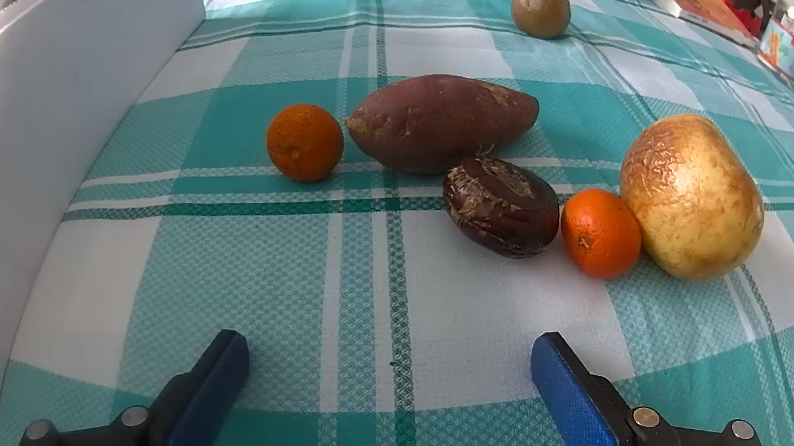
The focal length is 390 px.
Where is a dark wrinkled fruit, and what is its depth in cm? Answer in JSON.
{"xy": [500, 207], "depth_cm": 12.0}
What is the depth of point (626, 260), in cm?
11.8
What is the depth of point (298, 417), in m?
0.103
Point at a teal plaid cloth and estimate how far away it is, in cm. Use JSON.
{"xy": [330, 268], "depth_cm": 13.5}
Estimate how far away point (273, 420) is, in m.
0.102
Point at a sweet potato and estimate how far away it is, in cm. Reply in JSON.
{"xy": [442, 122], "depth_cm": 13.9}
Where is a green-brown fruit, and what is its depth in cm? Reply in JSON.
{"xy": [540, 8], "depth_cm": 23.6}
